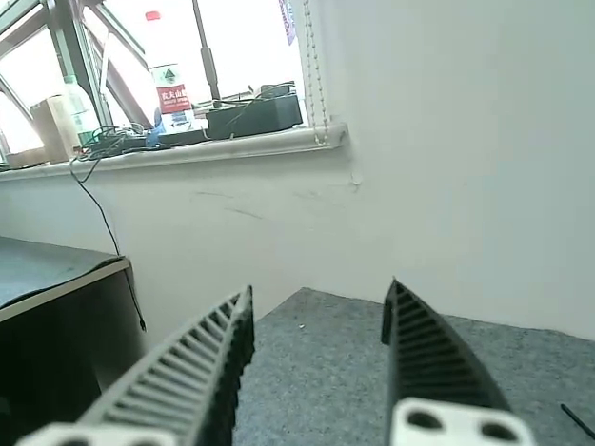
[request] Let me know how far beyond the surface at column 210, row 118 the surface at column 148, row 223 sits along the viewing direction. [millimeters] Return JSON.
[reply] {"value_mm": 196}
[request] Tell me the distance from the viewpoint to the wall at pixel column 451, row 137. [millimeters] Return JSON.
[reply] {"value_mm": 530}
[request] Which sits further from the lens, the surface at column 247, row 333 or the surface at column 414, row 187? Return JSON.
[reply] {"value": "surface at column 414, row 187"}
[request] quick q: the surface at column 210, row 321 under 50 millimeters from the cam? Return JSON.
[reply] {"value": false}
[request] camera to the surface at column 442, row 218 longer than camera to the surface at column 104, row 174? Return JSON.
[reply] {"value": false}
